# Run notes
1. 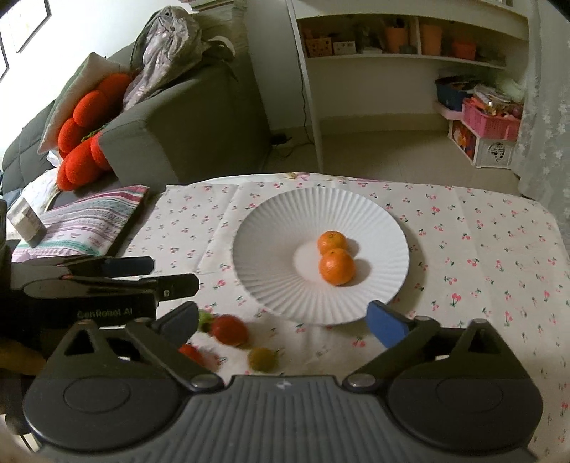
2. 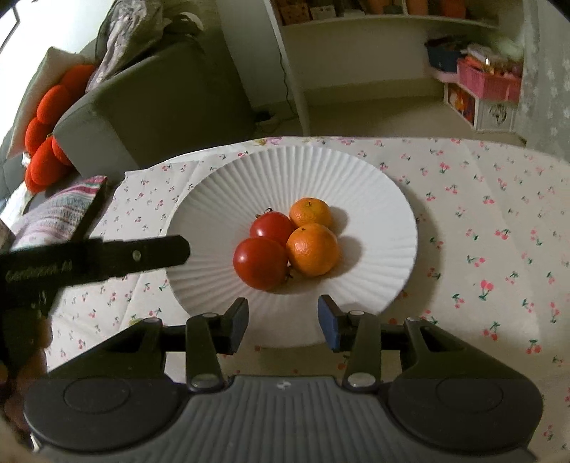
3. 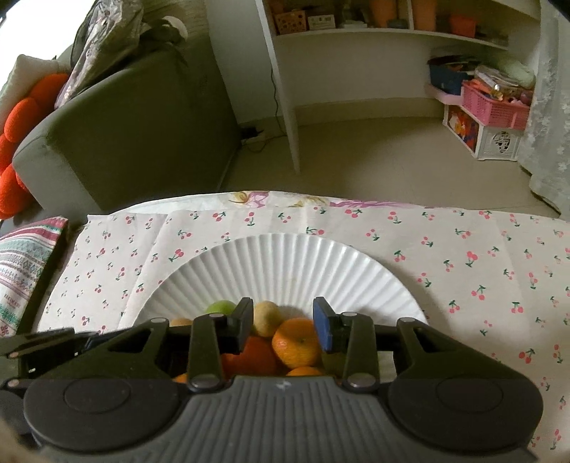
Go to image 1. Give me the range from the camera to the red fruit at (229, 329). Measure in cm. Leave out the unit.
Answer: 26.4
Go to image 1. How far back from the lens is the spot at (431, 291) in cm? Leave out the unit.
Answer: 27.2
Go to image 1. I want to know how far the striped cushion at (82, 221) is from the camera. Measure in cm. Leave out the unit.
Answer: 44.4
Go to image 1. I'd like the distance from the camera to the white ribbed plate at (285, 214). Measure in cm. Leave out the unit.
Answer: 36.1
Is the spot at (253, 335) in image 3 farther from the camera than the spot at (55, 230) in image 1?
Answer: no
